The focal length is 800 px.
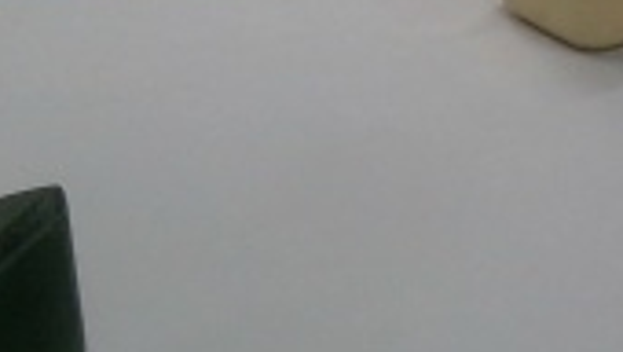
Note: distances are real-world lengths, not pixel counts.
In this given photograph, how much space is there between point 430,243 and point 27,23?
0.243 meters

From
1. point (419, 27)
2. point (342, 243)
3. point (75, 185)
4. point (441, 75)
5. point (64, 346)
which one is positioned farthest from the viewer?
point (419, 27)

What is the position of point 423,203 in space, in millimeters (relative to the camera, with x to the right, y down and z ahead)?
(42, 10, 294)

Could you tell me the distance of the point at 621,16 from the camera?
39.4cm

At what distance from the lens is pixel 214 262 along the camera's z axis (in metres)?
0.263

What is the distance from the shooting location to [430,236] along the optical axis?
278 millimetres

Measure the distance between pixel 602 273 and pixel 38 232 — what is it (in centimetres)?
22.5

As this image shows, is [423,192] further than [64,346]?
Yes

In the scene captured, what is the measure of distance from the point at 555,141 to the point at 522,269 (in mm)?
90

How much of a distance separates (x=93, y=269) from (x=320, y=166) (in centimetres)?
9.6

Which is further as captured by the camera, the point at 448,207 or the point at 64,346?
the point at 448,207

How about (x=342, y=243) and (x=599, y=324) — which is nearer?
(x=599, y=324)

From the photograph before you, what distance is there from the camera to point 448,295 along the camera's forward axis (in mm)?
254

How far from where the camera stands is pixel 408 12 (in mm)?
440

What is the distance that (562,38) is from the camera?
0.414 m

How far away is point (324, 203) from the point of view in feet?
0.957

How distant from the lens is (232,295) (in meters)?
0.251

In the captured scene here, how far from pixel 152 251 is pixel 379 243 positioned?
0.249 ft

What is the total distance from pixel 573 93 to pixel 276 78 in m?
0.141

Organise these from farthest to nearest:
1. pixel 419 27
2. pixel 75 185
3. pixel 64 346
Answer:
pixel 419 27
pixel 75 185
pixel 64 346

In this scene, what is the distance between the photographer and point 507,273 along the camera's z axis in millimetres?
263

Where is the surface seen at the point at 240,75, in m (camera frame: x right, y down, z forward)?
(-0.032, -0.046, 0.370)

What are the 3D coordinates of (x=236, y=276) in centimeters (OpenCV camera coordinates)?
(-2.3, 3.2, 25.8)
